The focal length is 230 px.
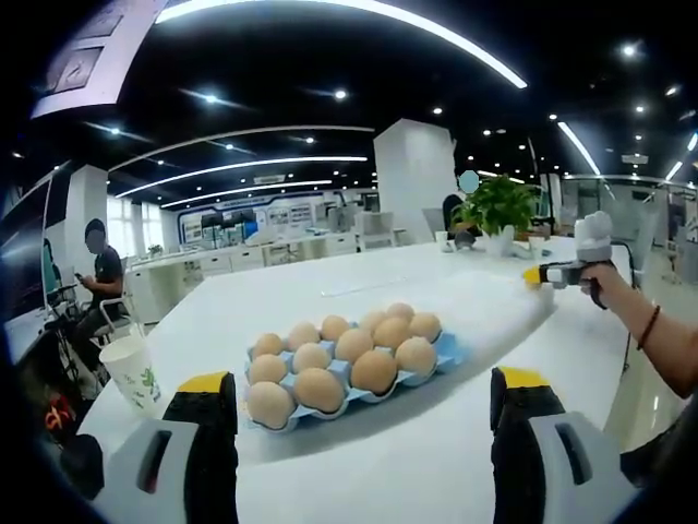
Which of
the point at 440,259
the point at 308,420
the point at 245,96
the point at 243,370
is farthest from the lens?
the point at 245,96

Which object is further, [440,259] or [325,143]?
[325,143]

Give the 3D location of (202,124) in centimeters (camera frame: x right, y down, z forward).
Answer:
(-250.4, -224.6, 255.8)

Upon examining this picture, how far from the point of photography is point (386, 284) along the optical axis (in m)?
0.62

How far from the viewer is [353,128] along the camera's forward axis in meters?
3.81

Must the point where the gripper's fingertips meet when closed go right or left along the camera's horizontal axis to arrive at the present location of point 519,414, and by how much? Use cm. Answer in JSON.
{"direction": "right", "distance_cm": 6.1}

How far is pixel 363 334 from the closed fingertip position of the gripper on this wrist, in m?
0.12

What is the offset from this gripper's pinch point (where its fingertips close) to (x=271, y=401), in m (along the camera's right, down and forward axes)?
(-0.066, 0.056, 0.025)

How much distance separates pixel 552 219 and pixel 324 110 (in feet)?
11.59

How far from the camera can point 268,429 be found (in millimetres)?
139

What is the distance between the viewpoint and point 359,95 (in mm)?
2791

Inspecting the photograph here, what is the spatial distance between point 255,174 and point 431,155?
4.18 m

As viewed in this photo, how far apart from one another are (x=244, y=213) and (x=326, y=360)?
579.3 centimetres

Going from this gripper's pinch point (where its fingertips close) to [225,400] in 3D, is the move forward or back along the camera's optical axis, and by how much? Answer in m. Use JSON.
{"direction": "back", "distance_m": 0.048}

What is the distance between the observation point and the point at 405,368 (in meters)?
0.19

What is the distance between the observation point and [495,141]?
3.93m

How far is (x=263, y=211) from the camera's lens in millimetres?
5264

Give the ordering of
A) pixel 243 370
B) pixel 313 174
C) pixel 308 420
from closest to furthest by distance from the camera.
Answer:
pixel 308 420
pixel 243 370
pixel 313 174

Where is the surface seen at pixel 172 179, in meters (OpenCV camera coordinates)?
(-4.389, -2.024, 3.867)

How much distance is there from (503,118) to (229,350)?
15.710 ft

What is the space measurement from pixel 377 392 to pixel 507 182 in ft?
3.01

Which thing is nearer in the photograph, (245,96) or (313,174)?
(245,96)

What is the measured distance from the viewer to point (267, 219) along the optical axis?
5336 mm

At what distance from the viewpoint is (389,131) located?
3.61 metres

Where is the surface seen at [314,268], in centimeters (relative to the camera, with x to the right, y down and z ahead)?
(-17.9, 1.1, 93.6)

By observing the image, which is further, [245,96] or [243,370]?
[245,96]

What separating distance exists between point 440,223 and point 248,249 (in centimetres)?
207.7
